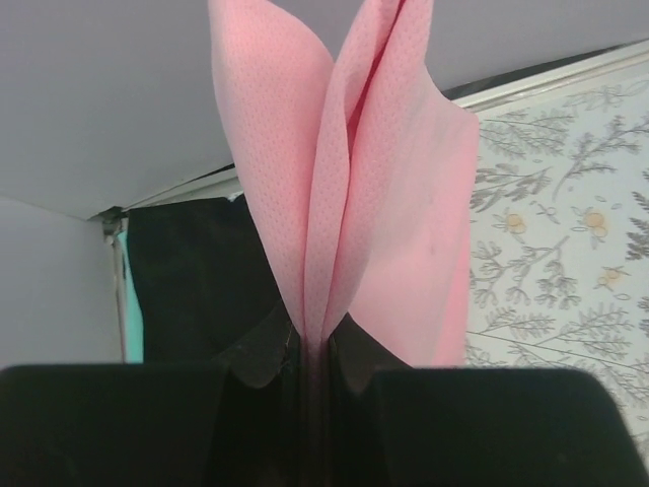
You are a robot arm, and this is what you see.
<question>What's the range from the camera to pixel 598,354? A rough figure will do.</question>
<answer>11 inches</answer>
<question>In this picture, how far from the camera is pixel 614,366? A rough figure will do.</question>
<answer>11 inches</answer>
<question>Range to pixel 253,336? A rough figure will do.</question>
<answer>4 inches</answer>
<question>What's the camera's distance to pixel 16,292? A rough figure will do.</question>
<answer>14 inches</answer>
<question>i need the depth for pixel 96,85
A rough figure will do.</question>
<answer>10 inches</answer>
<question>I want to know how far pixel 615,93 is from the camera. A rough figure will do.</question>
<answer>13 inches</answer>
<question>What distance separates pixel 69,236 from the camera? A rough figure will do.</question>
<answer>16 inches</answer>
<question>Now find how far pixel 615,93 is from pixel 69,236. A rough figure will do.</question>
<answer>21 inches</answer>
